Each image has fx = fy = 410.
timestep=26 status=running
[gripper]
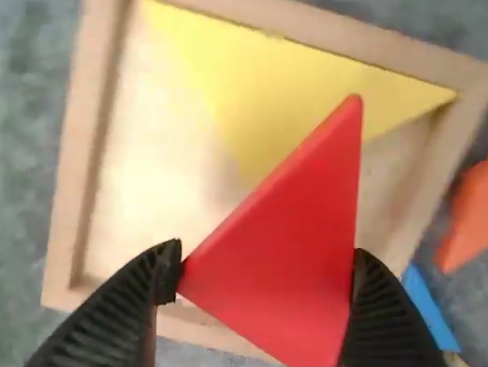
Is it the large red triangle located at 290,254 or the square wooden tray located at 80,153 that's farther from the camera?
the square wooden tray
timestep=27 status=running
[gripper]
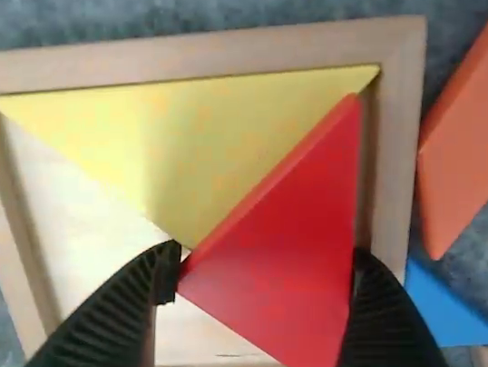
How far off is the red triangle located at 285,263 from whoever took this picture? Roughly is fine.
~112mm
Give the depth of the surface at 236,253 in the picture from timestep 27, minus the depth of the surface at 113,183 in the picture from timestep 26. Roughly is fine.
-34mm
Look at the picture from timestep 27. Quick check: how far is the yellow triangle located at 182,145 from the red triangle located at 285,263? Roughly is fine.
~43mm
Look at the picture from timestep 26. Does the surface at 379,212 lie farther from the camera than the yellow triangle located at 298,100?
yep
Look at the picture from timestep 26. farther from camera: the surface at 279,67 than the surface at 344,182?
yep
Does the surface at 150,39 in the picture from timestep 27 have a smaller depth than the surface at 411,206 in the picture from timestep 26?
yep
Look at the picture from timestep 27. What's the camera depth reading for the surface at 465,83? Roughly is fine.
~103mm
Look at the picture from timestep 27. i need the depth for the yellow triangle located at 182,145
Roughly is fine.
~112mm
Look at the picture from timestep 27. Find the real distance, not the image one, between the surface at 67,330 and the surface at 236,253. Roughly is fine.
~45mm
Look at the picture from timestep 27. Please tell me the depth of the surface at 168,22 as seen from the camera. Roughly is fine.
~111mm
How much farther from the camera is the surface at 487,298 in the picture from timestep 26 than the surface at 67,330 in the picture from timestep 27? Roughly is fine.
75mm
